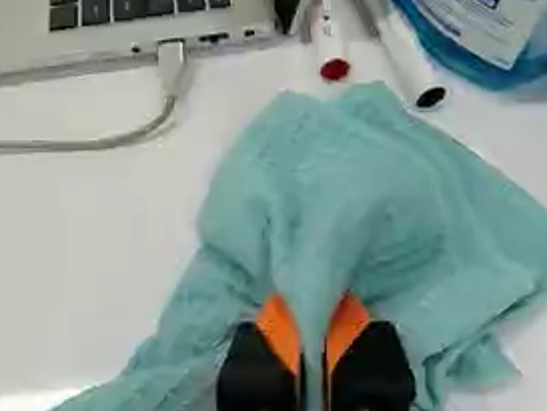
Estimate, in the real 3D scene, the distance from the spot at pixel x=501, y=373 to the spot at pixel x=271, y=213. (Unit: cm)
12 centimeters
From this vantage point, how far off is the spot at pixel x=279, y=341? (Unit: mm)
137 millimeters
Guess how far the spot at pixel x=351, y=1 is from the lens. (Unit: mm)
293 millimeters
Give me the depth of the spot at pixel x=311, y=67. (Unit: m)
0.27 meters
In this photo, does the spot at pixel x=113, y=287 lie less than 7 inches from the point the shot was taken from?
no
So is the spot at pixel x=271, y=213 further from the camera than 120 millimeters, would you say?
yes
